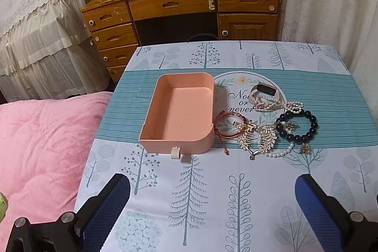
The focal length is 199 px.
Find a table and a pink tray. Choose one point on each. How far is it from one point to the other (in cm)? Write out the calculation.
Table: at (332, 170), depth: about 32.2 cm
Pink tray: at (183, 115), depth: about 42.7 cm
Difference across the image: about 31.1 cm
Depth difference = 42.7 - 32.2 = 10.5 cm
Total distance = sqrt(difference across the image^2 + depth difference^2) = sqrt(31.1^2 + 10.5^2) = 32.8 cm
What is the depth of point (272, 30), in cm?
106.1
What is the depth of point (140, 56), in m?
0.589
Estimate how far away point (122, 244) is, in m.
0.266
